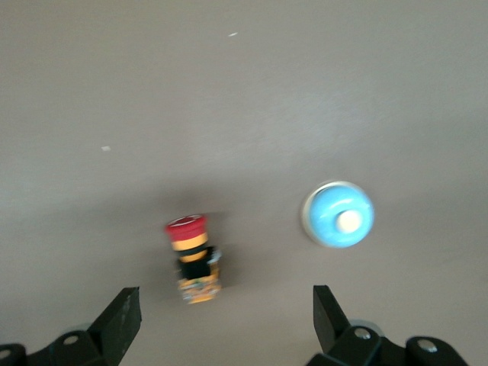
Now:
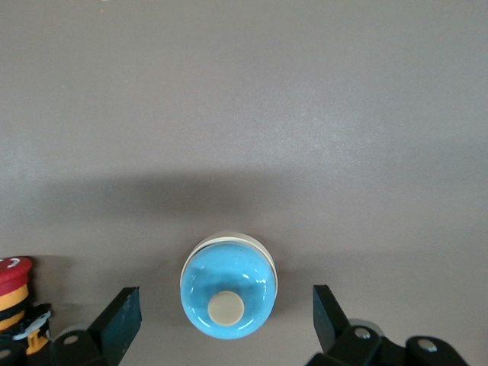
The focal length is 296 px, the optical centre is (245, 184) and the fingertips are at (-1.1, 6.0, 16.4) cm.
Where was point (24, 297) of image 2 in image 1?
[203, 241]
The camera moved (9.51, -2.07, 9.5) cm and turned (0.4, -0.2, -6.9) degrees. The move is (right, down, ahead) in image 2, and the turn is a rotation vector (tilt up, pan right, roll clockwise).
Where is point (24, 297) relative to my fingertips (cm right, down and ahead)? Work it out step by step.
Same point in image 1: (203, 241)
Lens distortion: small
Without the rotation = (203, 241) rotated by (-0.4, 0.2, 6.9) degrees = (197, 238)
Parallax in x = 197 − 24 = 173 px
Pixels from centre = 197 − 245 = -48 px
Depth = (focal length × move right − pixels from centre × move ahead) ÷ parallax = (296 × 9.51 − (-48) × 9.5) ÷ 173 = (2814.96 − (-456)) ÷ 173 = 3270.96 ÷ 173 = 18.9 cm
Right of the camera ≈ -14.3 cm
Down from the camera ≈ 7.3 cm
From the fingertips = (right, down, depth) − fingertips = (-14.3, 7.3, 18.9) − (-1.1, 6.0, 16.4) = (-13.2, 1.3, 2.5) cm
Between the fingers? no
